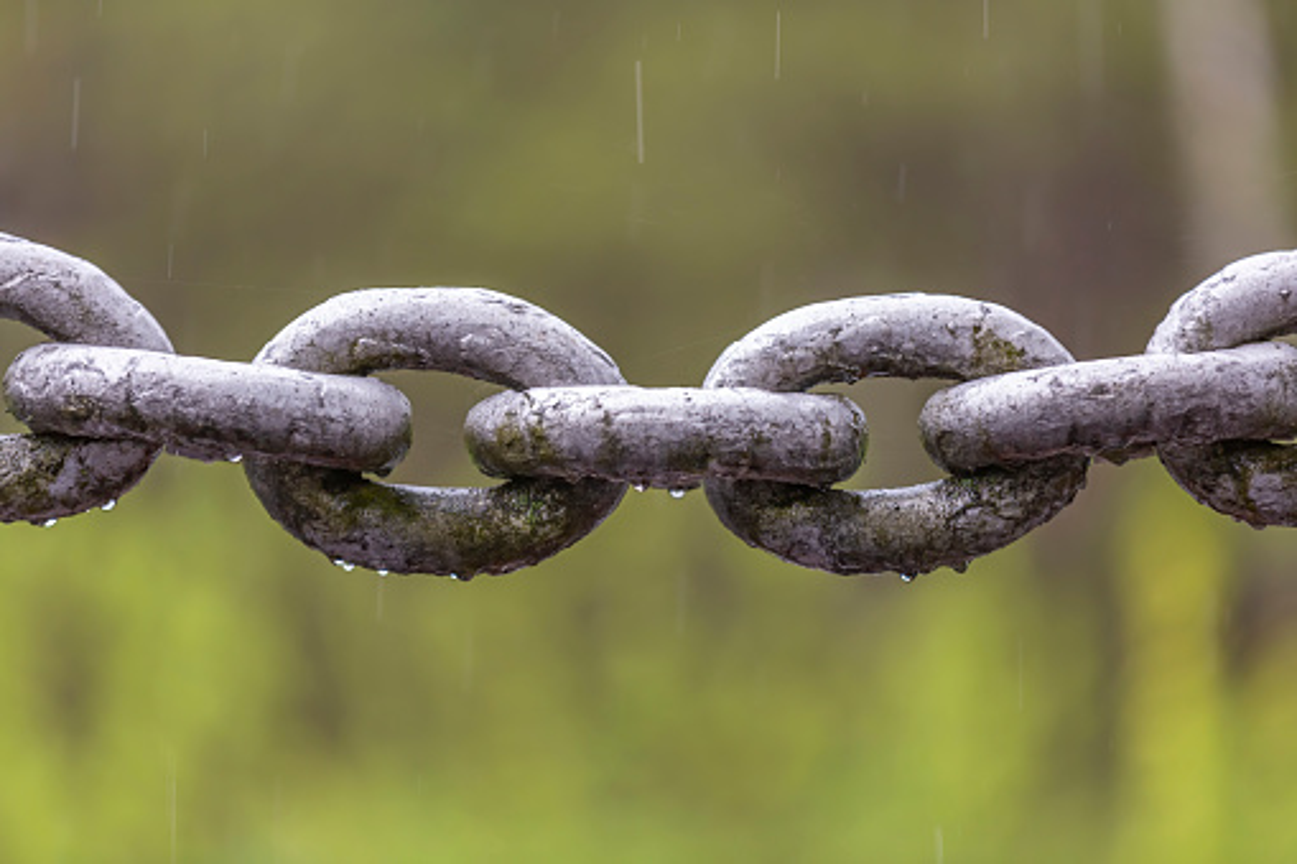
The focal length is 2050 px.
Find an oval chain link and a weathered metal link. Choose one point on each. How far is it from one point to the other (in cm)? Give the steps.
Oval chain link: at (434, 513), depth ≈ 53.1 cm
Weathered metal link: at (668, 434), depth ≈ 50.1 cm
Offset across the image ≈ 6.4 cm
Depth offset = 53.1 - 50.1 = 3.0 cm
Straight-line distance = √(offset across the image² + depth offset²) = √(6.4² + 3.0²) = 7.1 cm
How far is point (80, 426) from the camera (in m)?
0.51
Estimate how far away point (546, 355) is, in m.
0.52
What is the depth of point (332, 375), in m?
0.52
